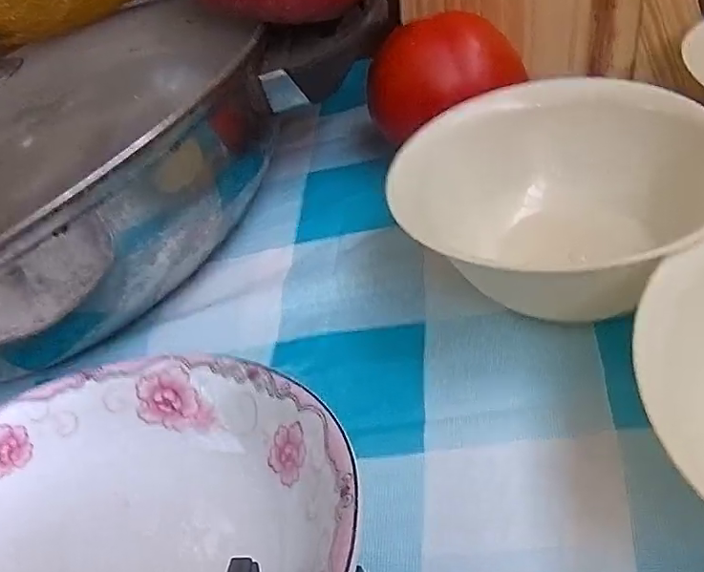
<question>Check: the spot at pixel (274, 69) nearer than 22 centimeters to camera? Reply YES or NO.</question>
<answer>NO</answer>
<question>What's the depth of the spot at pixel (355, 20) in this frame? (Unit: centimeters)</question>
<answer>The estimated depth of the spot at pixel (355, 20) from the camera is 28.0 centimeters.</answer>
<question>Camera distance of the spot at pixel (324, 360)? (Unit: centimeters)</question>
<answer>The distance between the lens and the spot at pixel (324, 360) is 24.1 centimeters.</answer>
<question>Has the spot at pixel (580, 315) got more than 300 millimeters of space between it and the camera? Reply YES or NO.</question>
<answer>NO</answer>
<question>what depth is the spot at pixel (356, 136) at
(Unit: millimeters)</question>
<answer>Relative to the camera, the spot at pixel (356, 136) sits at a depth of 350 millimeters.</answer>
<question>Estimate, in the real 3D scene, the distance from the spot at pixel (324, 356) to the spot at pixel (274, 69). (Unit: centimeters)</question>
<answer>From the spot at pixel (324, 356) to the spot at pixel (274, 69) it is 12.0 centimeters.</answer>
